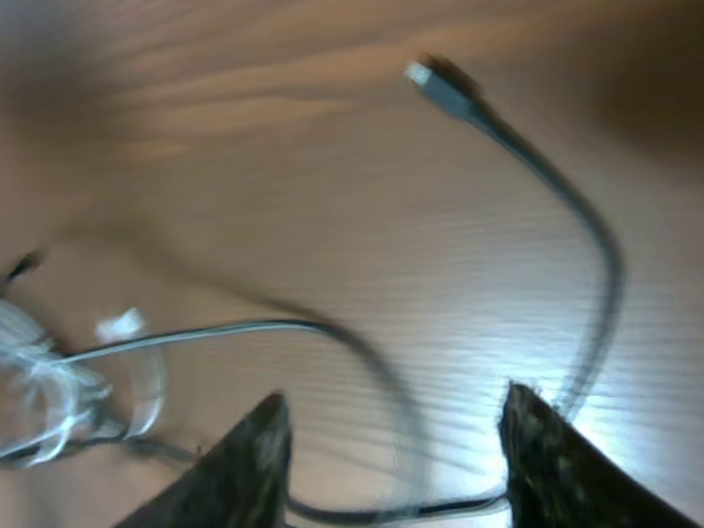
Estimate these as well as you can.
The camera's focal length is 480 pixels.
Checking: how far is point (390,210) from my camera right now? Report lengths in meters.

0.20

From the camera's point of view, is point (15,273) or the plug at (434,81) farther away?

point (15,273)

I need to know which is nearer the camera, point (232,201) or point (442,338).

point (442,338)

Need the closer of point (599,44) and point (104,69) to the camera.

point (599,44)

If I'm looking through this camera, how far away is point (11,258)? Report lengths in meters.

0.40

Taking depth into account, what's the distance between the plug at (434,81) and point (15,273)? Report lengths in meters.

0.38

